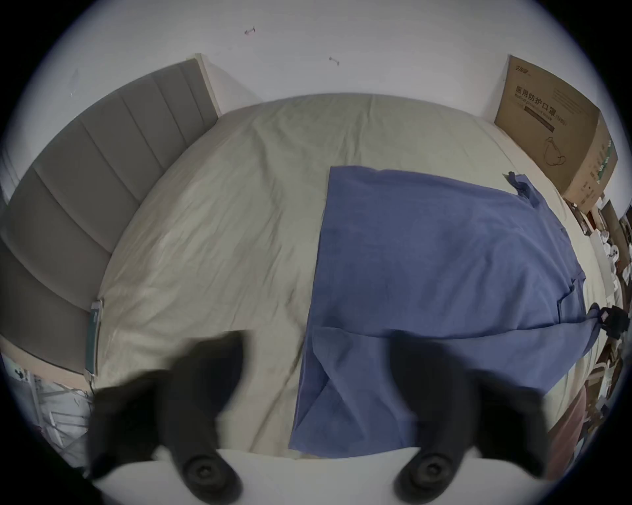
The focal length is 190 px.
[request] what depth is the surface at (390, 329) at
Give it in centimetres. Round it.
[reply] 16 cm
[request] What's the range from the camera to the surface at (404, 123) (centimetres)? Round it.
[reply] 41 cm
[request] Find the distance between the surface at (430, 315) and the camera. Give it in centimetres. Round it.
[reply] 16 cm
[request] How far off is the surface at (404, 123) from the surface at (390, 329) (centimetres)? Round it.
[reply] 53 cm
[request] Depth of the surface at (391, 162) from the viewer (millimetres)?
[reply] 299 mm
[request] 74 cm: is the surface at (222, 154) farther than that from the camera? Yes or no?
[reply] No
